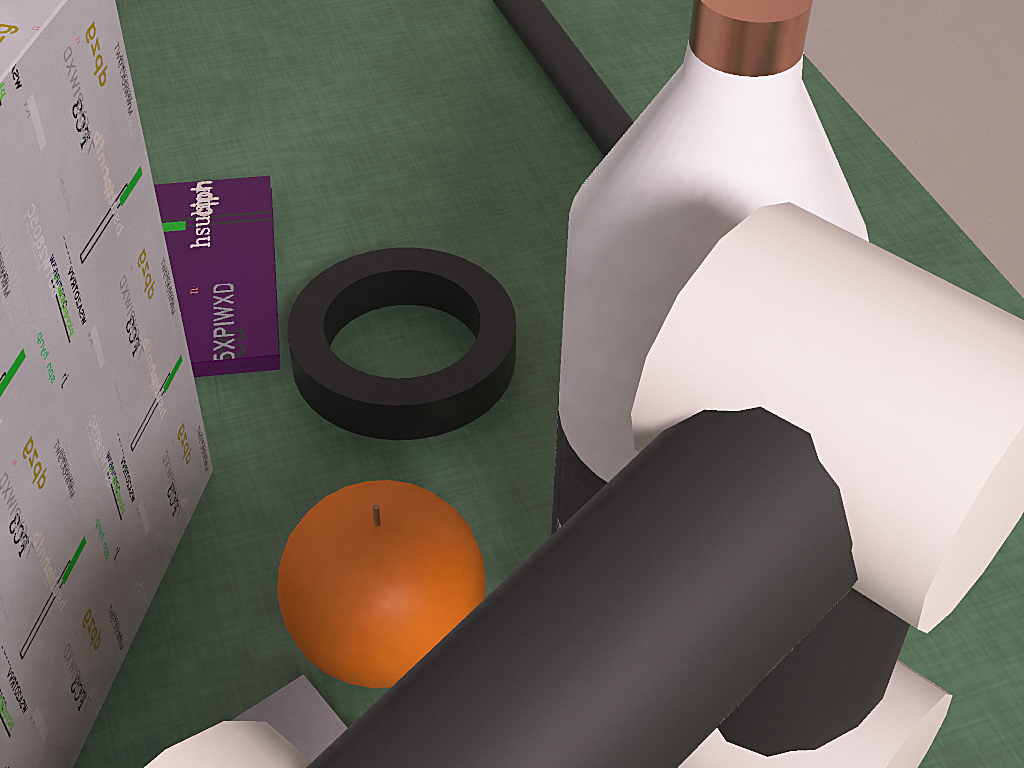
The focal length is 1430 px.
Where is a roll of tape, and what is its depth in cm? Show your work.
Pixel: (402, 398)
Endpoints: (289, 343), (515, 343)
Apparent size = 515 − 289 = 226 px
Physical size ≈ 10.8 cm
Distance = focal length × physical size ÷ apparent size = 1430 × 10.8 ÷ 226 = 68.3 cm
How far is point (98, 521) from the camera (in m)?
0.538
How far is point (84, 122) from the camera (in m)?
0.474
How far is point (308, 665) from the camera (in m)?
0.587
